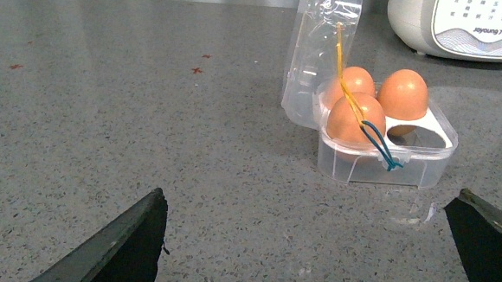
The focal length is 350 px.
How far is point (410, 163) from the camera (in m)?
0.249
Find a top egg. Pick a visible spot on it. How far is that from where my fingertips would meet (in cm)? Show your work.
Where the fingertips would meet: at (306, 201), depth ≈ 10.2 cm
Top egg: at (402, 97), depth ≈ 28.4 cm
Forward = object depth - fingertip depth = 28.4 - 10.2 = 18.2 cm
Right of the fingertips ≈ 9.5 cm
Down from the fingertips ≈ -4.7 cm
Straight-line distance = √(forward² + right² + down²) = √(18.2² + 9.5² + (-4.7)²) = 21.1 cm
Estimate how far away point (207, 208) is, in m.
0.229
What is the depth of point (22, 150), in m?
0.271
